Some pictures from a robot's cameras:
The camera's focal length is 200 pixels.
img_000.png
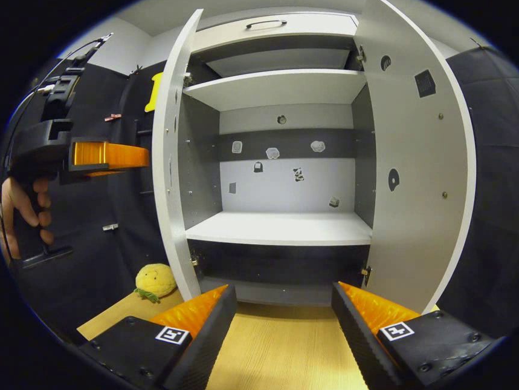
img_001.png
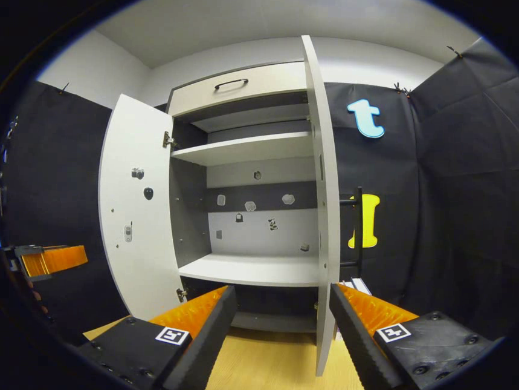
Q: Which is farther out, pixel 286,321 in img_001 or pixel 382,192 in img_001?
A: Pixel 382,192 in img_001 is more distant.
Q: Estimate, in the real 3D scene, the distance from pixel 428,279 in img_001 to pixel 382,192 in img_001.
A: I'd say 54.8 centimeters.
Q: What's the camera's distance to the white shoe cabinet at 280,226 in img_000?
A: Roughly 48.8 centimeters.
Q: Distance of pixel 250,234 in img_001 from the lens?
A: The camera is 74.7 centimeters from pixel 250,234 in img_001.
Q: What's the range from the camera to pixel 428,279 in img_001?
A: Around 54.5 centimeters.
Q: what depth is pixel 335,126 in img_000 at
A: 56.3 centimeters.
